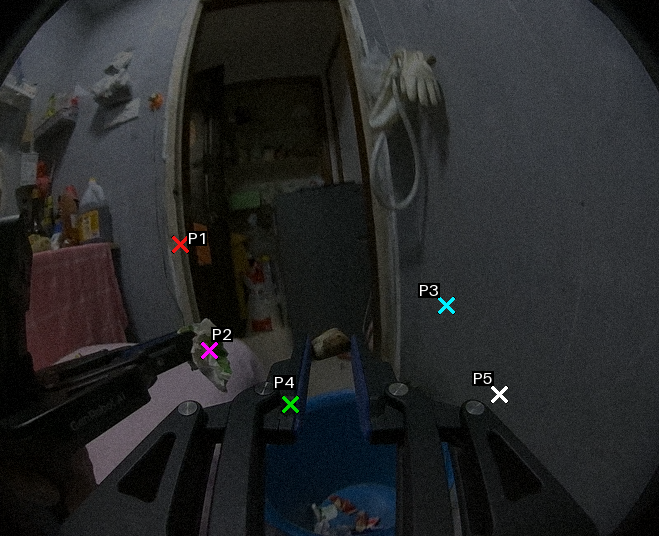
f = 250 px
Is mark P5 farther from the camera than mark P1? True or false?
false
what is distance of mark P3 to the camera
72.6 centimetres
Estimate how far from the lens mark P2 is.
15.1 centimetres
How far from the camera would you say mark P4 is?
7.0 centimetres
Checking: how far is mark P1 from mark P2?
72.1 centimetres
